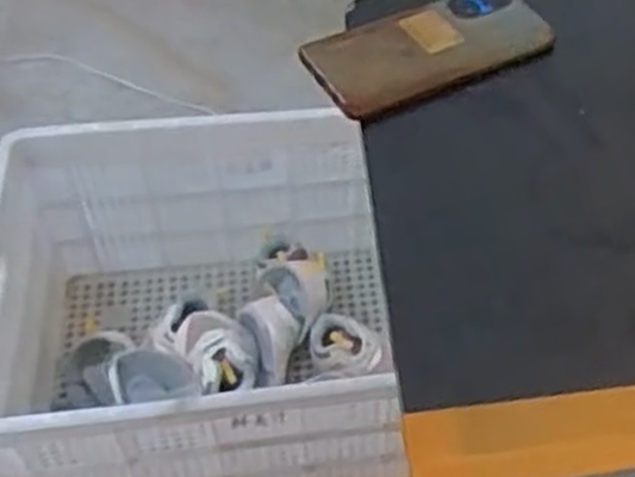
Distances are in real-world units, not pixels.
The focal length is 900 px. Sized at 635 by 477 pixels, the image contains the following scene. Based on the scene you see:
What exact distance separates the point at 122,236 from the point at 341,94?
33.70 inches

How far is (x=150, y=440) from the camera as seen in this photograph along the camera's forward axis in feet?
3.37

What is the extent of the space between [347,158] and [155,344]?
0.36 meters

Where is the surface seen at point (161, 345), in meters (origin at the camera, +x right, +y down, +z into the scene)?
(-0.205, 0.141, 1.286)

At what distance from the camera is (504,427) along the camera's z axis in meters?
0.43

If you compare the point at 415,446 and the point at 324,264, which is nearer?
the point at 415,446

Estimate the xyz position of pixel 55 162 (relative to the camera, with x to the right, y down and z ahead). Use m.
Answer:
(-0.331, -0.100, 1.220)

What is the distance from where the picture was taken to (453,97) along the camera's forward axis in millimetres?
576

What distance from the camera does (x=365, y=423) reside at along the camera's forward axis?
1037 millimetres

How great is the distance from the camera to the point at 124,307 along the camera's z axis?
4.556 feet

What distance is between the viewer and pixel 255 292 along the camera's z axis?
1304 millimetres

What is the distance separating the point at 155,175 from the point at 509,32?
0.74 metres

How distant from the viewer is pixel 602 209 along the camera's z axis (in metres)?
0.51

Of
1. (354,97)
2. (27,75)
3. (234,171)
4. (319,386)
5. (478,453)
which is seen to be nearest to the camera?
(478,453)

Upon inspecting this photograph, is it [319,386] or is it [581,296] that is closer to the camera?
[581,296]

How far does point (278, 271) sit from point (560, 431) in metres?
0.90

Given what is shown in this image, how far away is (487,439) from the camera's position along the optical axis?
421mm

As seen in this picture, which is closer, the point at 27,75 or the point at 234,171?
the point at 234,171

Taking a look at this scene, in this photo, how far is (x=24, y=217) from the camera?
4.325 ft

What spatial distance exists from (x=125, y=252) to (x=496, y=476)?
1.04m

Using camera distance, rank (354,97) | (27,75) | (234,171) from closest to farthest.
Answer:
(354,97) → (234,171) → (27,75)

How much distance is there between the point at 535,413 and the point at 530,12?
31.1cm

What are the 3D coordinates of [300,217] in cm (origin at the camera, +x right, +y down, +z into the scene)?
(-2.2, -3.2, 135.6)
